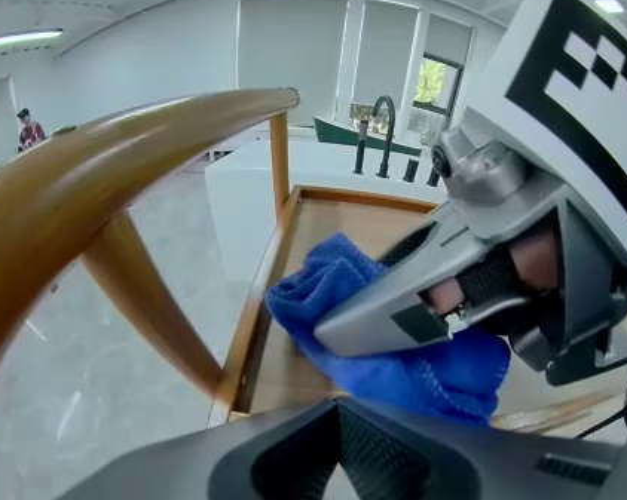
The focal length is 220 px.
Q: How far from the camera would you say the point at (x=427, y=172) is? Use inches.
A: 37.8 inches.
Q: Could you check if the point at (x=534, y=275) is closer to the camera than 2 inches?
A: No.
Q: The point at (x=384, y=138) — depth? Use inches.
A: 89.7 inches.
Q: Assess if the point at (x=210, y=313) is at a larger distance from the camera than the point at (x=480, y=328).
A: Yes.
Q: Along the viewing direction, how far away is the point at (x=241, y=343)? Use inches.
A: 5.1 inches.
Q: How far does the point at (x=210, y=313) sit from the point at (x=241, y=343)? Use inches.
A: 39.2 inches.
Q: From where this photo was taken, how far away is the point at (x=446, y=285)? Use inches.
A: 3.5 inches.
